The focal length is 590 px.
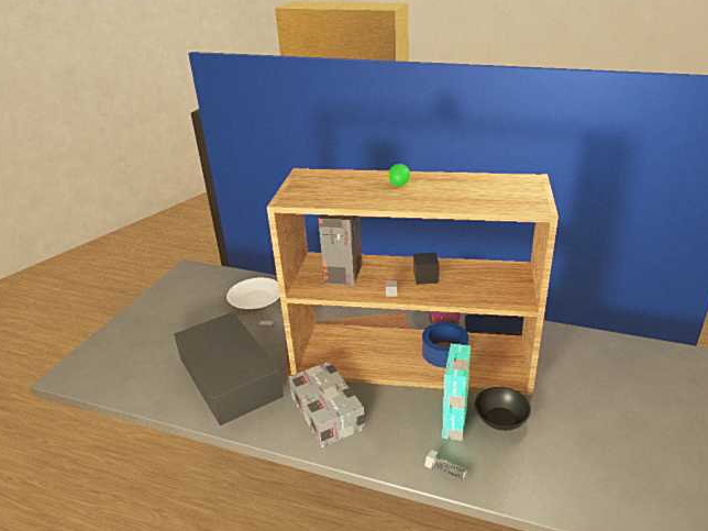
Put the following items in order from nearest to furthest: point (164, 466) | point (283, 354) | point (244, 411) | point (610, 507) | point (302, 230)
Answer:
point (610, 507), point (244, 411), point (302, 230), point (283, 354), point (164, 466)

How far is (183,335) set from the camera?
1.350 metres

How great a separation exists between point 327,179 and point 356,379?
1.447 feet

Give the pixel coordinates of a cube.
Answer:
[426, 268]

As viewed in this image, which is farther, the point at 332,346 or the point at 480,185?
the point at 332,346

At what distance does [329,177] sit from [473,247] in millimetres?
633

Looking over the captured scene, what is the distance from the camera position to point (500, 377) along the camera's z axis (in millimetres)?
1262

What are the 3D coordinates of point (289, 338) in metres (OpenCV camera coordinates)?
(-0.137, 0.155, 1.260)

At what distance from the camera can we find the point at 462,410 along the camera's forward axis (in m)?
1.095

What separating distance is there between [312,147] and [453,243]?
19.50 inches

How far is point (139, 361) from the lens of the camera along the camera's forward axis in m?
1.405

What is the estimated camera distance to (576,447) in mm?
1104

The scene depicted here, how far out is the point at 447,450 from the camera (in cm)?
112.0

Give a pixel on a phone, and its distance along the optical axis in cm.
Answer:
(494,324), 142.9 cm

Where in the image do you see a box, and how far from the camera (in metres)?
(229, 367), 1.247 metres

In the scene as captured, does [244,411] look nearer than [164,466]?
Yes

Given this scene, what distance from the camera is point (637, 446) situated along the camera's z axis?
109.7cm

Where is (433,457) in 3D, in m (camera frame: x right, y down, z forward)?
(0.147, 0.353, 1.068)

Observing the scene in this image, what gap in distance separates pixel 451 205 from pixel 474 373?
417mm

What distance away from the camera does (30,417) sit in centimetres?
232.3
